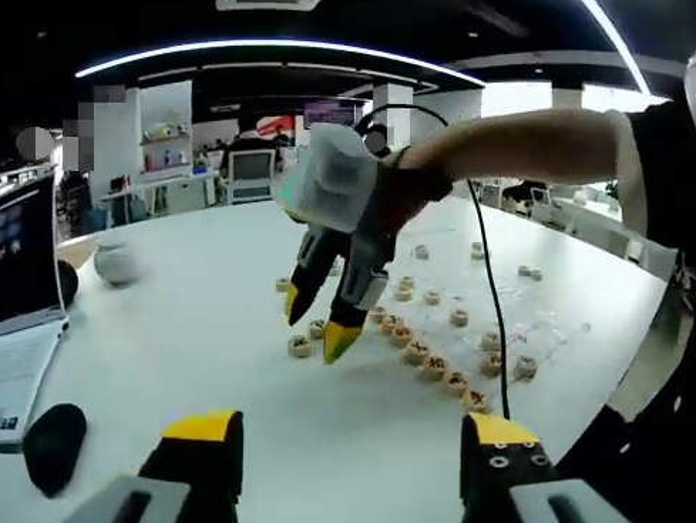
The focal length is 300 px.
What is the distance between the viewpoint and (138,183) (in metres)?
3.170

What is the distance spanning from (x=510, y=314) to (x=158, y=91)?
454.2 centimetres

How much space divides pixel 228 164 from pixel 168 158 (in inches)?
55.73

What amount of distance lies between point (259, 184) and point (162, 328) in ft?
8.477

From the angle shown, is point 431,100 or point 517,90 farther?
point 431,100

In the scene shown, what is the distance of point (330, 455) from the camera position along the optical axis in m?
0.195

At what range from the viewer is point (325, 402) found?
24.8cm

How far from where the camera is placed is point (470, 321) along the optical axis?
0.371 metres

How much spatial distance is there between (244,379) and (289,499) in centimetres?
13.8

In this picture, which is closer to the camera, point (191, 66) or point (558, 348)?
point (558, 348)

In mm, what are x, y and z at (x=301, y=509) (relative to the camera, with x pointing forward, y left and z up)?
(150, 31, -167)

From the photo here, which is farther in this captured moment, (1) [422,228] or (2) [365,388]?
(1) [422,228]

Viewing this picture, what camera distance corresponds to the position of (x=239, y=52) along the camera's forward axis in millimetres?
3676

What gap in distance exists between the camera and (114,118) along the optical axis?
324.6 centimetres

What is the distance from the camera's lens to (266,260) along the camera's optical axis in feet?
1.850

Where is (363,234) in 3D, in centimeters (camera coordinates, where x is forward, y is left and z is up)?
(23.0, -1.2, 2.1)

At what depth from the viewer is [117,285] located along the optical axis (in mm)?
450

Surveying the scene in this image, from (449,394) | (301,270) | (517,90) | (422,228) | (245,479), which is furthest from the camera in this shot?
(517,90)

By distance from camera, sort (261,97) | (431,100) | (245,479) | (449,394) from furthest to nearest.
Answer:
1. (431,100)
2. (261,97)
3. (449,394)
4. (245,479)

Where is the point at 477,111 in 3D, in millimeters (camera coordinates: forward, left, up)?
(5014, -2549, 2987)

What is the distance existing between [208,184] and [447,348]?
3264 millimetres

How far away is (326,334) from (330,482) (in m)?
0.130

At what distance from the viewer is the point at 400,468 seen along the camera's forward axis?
0.184 meters
